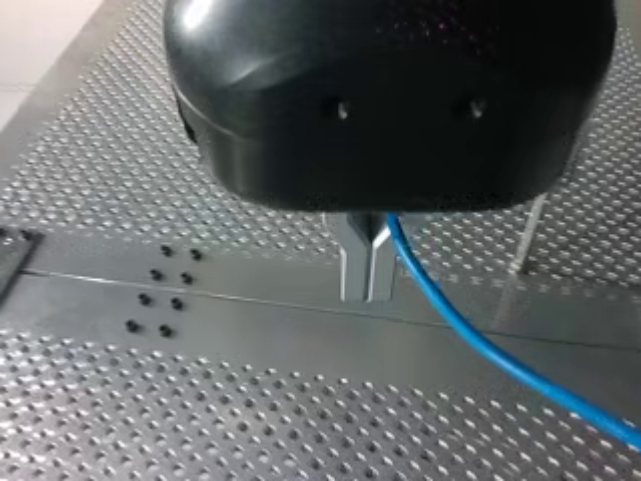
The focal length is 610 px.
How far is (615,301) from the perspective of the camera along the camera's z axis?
54.4cm

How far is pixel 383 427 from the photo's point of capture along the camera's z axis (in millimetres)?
464

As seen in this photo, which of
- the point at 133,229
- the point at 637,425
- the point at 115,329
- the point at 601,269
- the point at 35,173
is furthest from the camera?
the point at 35,173

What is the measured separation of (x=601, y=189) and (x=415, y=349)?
0.29 meters

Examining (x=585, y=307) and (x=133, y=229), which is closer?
(x=585, y=307)

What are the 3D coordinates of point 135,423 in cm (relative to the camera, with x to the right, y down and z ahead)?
(-14.4, 14.2, 47.0)

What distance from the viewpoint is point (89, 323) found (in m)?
0.54

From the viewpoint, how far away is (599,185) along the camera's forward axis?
2.126 feet

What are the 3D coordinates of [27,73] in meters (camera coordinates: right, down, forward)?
(-0.906, -0.516, 1.905)

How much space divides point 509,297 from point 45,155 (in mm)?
525

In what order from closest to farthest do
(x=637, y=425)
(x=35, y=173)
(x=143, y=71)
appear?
(x=637, y=425), (x=35, y=173), (x=143, y=71)

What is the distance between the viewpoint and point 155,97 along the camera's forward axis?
2.525 ft

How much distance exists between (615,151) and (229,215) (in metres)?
0.43

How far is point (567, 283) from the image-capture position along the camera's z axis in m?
0.56

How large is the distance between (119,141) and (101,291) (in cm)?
22.3

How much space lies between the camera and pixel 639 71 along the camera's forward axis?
31.33 inches

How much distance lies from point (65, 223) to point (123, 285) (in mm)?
112

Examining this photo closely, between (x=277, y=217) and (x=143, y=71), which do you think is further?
(x=143, y=71)

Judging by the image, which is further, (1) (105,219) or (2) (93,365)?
(1) (105,219)

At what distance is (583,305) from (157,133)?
19.56 inches

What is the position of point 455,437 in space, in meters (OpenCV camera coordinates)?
(0.103, 0.151, 0.461)

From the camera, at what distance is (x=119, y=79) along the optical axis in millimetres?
796

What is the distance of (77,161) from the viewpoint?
2.253 feet
